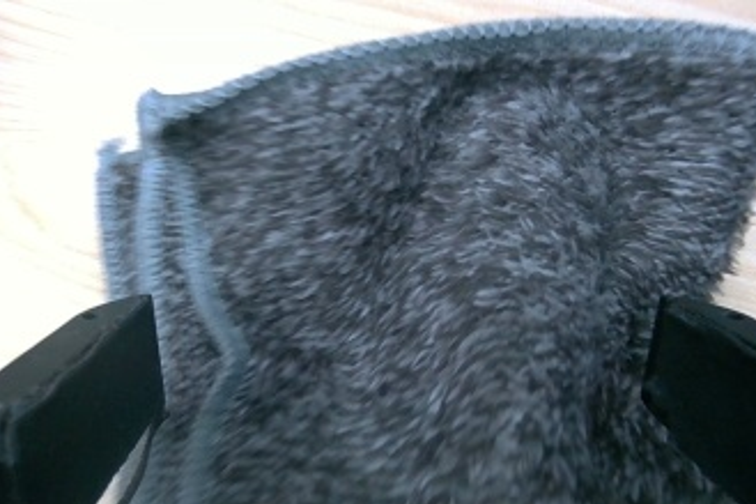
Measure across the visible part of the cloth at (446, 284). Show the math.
True span ~ 13.5 cm
Edges: (109, 284), (715, 284)
Apparent span = 715 - 109 = 606 px
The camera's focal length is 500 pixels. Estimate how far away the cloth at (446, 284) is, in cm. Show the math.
Depth = focal length * true span / apparent span = 500 * 13.5 / 606 = 11.1 cm
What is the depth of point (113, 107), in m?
0.15
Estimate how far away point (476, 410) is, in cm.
8.3
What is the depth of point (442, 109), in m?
0.11
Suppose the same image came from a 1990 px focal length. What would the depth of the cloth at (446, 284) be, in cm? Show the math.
Depth = focal length * true span / apparent span = 1990 * 13.5 / 606 = 44.3 cm
